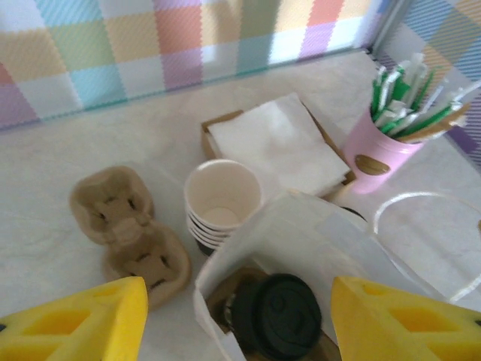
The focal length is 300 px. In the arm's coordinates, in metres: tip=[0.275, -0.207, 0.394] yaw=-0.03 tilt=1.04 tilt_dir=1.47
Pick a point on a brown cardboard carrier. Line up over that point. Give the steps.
Brown cardboard carrier: at (110, 202)
Going straight down, the gripper lands at: (214, 338)
Gap right in the picture ≈ -0.162 m
Gap up in the picture ≈ 0.209 m
Picture right, in the arm's axes = (cos(yaw), sin(yaw)) = (cos(-0.03), sin(-0.03)) = (1.000, -0.030)
Picture up, in the arm's axes = (-sin(yaw), cos(yaw)) = (0.030, 1.000)
Move = gap right · picture right + gap up · picture up = -0.162 · (1.000, -0.030) + 0.209 · (0.030, 1.000) = (-0.156, 0.214) m
Goal = tip + move = (0.275, -0.207) + (-0.156, 0.214) = (0.119, 0.007) m
Distance to move = √((-0.156)² + 0.214²) = 0.265 m
Already lined up (within 0.02 m)? 0.265 ≥ 0.02, so no
